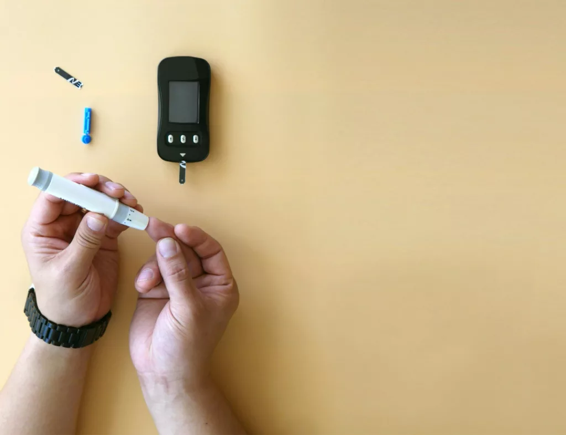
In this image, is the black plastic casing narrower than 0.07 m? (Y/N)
Y

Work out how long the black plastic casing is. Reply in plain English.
around 0.090 m

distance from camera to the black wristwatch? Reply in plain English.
The black wristwatch sits about 0.496 m away.

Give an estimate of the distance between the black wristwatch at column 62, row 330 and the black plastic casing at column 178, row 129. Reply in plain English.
Somewhere around 0.193 m.

